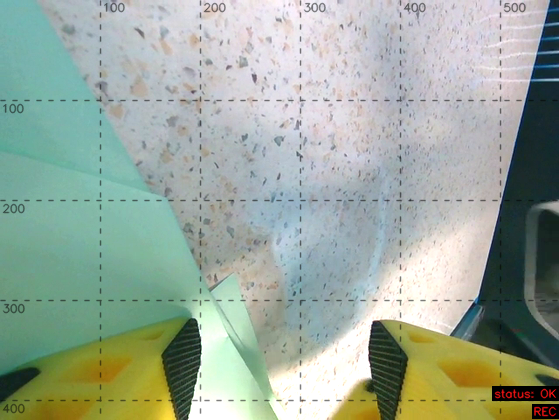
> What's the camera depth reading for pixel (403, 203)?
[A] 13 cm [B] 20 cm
B
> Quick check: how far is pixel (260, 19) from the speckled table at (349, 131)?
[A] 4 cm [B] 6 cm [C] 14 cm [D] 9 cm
B
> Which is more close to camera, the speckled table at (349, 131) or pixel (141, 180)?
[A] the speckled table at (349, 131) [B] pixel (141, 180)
B
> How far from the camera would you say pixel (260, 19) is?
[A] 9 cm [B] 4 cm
A
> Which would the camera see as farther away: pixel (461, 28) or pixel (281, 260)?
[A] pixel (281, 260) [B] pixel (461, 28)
B
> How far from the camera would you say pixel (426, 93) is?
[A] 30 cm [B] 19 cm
B
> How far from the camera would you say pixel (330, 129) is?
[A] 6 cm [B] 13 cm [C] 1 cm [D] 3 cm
B
